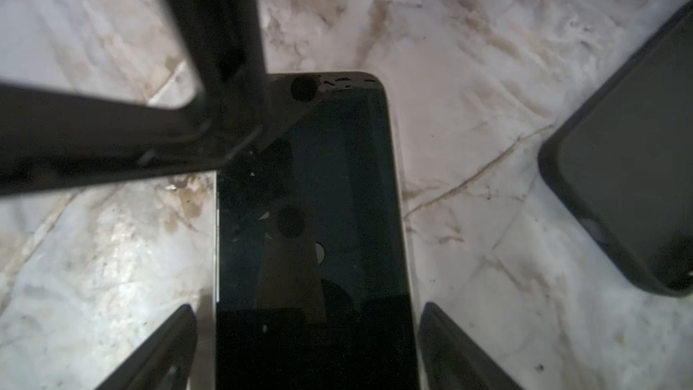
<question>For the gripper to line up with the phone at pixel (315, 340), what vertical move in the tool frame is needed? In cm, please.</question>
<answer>Estimate: 0.6 cm down.</answer>
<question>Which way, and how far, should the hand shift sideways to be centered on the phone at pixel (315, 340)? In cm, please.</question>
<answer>For the phone at pixel (315, 340): 0.3 cm to the right.</answer>
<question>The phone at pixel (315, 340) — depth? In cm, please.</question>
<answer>Roughly 9.4 cm from the viewpoint.</answer>
